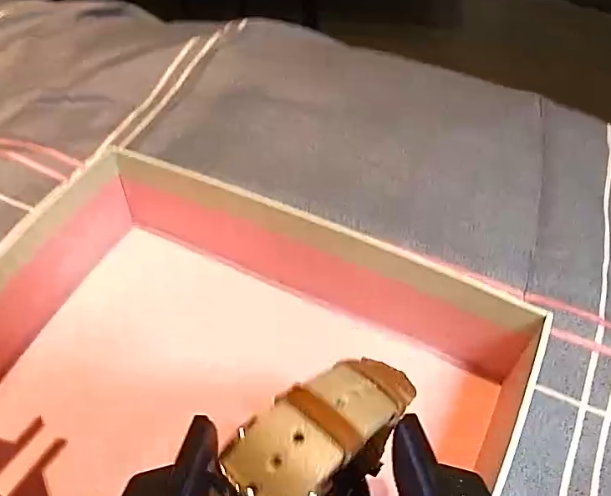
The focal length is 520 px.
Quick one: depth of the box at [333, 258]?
19.6 centimeters

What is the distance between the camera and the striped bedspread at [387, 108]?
32.6 centimeters

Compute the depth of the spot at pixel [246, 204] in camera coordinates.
20.0 centimeters

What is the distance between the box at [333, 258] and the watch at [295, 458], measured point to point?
11.8 centimeters

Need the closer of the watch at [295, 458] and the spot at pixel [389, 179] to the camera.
the watch at [295, 458]

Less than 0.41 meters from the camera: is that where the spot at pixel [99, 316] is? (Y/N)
Y

